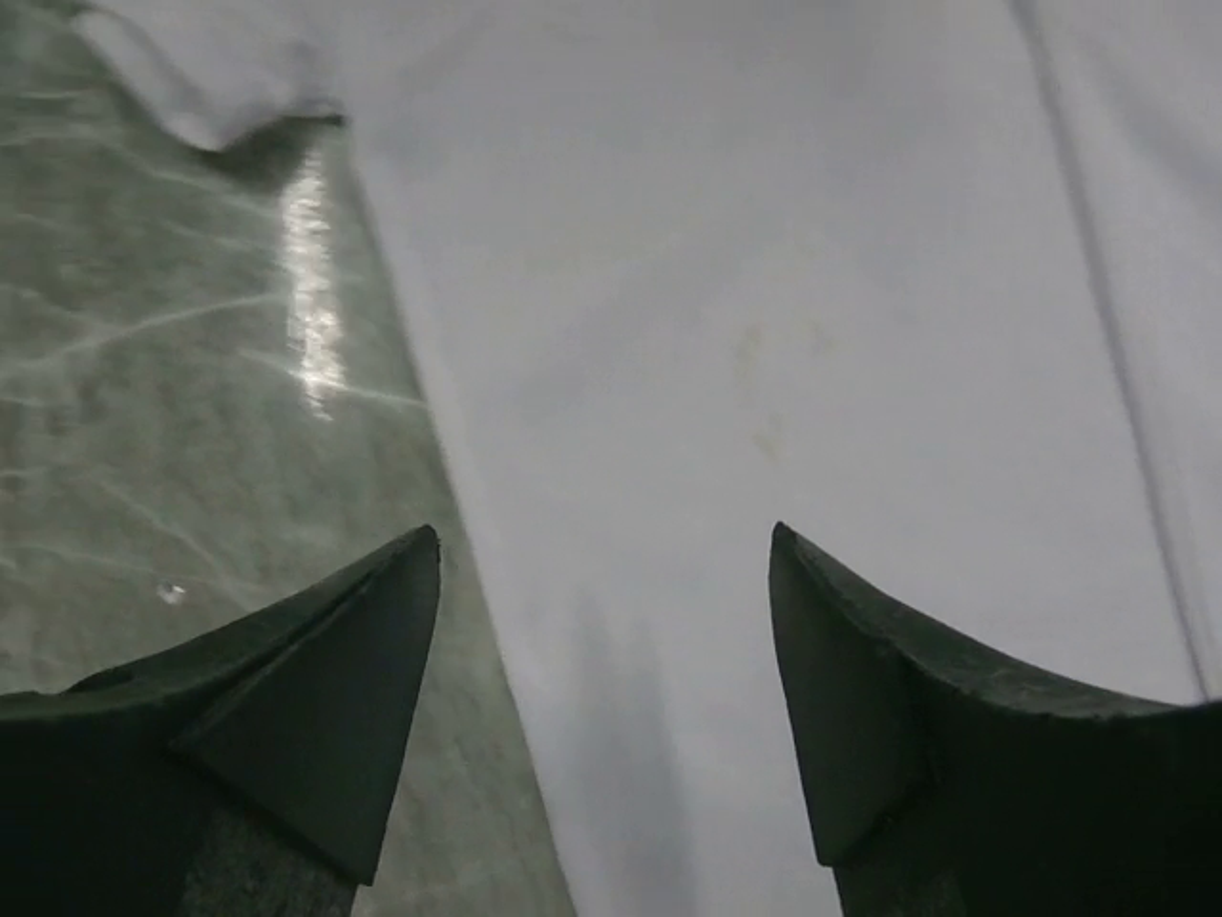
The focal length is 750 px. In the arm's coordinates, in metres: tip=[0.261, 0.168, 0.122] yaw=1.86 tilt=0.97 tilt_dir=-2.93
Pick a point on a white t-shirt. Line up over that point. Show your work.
White t-shirt: pixel (745, 266)
Where the gripper would land: (578, 535)
Offset right in the picture ≈ 0.059 m
Offset up in the picture ≈ 0.097 m
Picture right, in the arm's axes = (cos(yaw), sin(yaw)) = (cos(1.86), sin(1.86)) = (-0.285, 0.958)
Picture up, in the arm's axes = (-sin(yaw), cos(yaw)) = (-0.958, -0.285)
Move = offset right × picture right + offset up × picture up = 0.059 × (-0.285, 0.958) + 0.097 × (-0.958, -0.285) = (-0.110, 0.029) m
New position = tip + move = (0.261, 0.168) + (-0.110, 0.029) = (0.151, 0.197) m
Length of the move = √((-0.110)² + 0.029²) = 0.114 m
Already lined up (within 0.02 m)? 0.114 ≥ 0.02, so no
